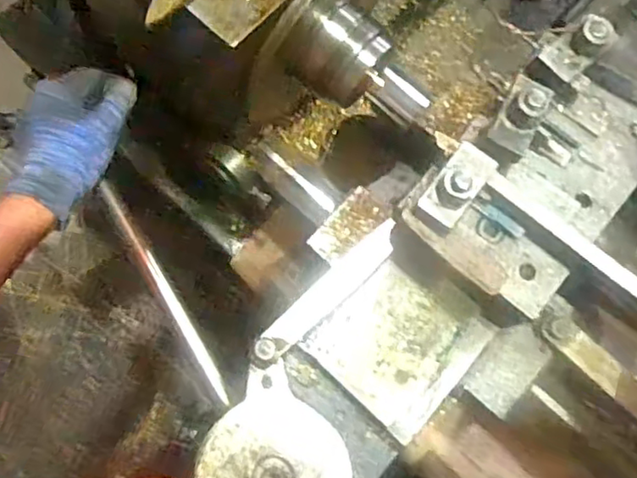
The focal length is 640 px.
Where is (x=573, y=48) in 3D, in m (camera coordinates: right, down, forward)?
(0.171, -0.129, 0.430)

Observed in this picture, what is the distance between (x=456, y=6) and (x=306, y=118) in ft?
0.919

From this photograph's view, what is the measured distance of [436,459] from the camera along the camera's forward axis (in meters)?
0.584

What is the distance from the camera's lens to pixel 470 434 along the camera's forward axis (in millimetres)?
586

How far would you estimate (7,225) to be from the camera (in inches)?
15.96

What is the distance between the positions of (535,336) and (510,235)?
0.088 m

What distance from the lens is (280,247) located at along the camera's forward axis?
0.608 meters

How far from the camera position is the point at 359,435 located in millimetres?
453

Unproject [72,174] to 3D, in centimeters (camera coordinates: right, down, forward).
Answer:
(-16.9, -4.5, 42.3)

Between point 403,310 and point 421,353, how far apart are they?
3.0cm

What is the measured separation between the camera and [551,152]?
447mm

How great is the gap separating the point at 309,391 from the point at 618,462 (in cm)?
23.1

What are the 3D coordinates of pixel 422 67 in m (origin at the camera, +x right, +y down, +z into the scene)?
(0.112, -0.188, 0.684)

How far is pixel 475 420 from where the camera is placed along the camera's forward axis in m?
0.587

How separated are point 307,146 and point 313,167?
0.019 m

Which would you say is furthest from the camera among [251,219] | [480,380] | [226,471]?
[251,219]

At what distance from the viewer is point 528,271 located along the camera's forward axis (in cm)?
43.0

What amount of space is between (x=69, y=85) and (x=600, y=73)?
1.256 feet

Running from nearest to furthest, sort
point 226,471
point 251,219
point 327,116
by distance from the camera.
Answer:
point 226,471, point 327,116, point 251,219

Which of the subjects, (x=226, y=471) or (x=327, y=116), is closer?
(x=226, y=471)

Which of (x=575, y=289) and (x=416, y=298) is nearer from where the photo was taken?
(x=416, y=298)

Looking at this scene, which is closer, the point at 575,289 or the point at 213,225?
the point at 575,289

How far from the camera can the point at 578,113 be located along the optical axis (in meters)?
0.455
